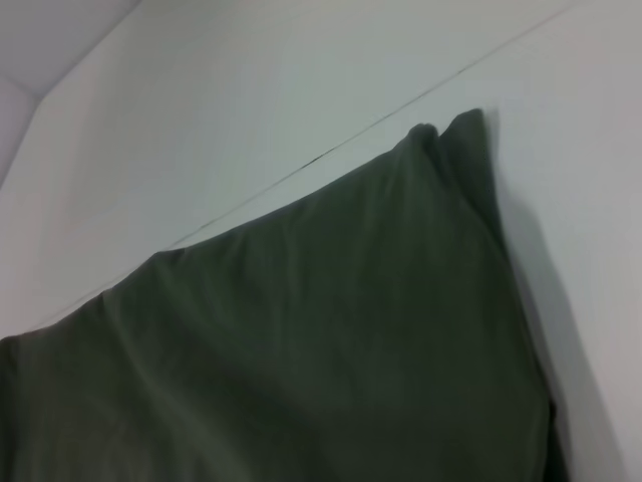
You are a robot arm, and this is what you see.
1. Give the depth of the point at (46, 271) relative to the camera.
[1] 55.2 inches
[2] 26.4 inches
[2]
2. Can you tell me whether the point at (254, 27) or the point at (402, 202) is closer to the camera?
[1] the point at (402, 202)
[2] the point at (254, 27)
[1]
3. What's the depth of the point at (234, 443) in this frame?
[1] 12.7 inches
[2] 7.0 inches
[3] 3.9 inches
[1]
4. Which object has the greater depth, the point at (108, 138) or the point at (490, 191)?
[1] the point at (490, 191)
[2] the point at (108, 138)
[2]
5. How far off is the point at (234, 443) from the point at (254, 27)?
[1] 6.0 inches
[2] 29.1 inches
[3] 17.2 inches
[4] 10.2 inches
[3]
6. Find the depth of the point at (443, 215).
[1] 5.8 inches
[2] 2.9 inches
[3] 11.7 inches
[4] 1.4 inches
[3]
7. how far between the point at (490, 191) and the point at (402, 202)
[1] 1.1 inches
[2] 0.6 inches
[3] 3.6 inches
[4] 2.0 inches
[4]
